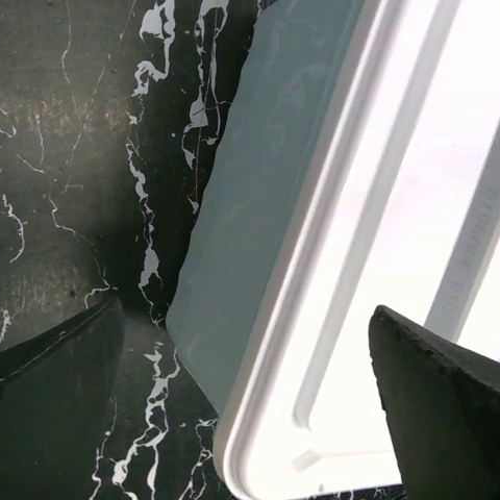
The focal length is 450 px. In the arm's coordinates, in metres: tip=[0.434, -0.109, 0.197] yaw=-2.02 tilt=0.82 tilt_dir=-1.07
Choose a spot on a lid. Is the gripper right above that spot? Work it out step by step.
Lid: at (474, 114)
Spot straight below the gripper: (104, 226)
Error right in the picture ≈ 0.132 m
Error up in the picture ≈ 0.067 m
Picture right, in the arm's axes = (cos(yaw), sin(yaw)) = (cos(-2.02), sin(-2.02)) = (-0.434, -0.901)
Picture up, in the arm's axes = (-sin(yaw), cos(yaw)) = (0.901, -0.434)
Move = error right · picture right + error up · picture up = 0.132 · (-0.434, -0.901) + 0.067 · (0.901, -0.434) = (0.003, -0.148) m
New position = tip + move = (0.434, -0.109) + (0.003, -0.148) = (0.437, -0.257) m
Length of the move = √(0.003² + (-0.148)²) = 0.148 m
Lined up (within 0.02 m)? 0.148 ≥ 0.02, so no
